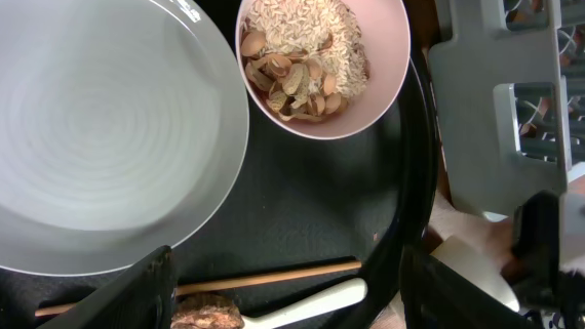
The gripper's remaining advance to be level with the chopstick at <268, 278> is 12.3 cm.
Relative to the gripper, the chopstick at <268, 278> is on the left.
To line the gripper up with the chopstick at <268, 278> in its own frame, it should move 1.7 cm to the left and 14.2 cm down.
